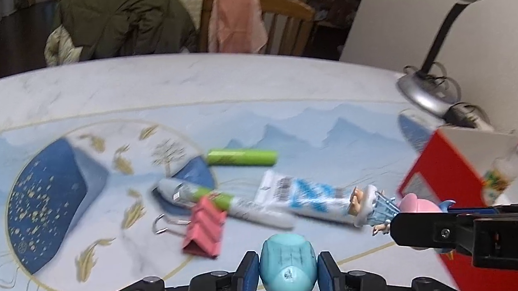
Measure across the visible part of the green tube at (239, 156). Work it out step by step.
Physical size ~ 8.4 cm
Edges: (206, 156), (277, 158)
Size in the image = sqrt((277 - 206)**2 + (158 - 156)**2) = 71 px
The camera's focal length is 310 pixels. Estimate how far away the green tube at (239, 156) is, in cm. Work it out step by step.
Distance = focal length * physical size / size in the image = 310 * 8.4 / 71 = 36.7 cm
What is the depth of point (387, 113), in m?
0.570
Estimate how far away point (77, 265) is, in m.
0.223
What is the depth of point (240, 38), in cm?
107.0
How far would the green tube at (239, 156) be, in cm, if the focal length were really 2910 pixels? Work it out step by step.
Distance = focal length * physical size / size in the image = 2910 * 8.4 / 71 = 344.3 cm
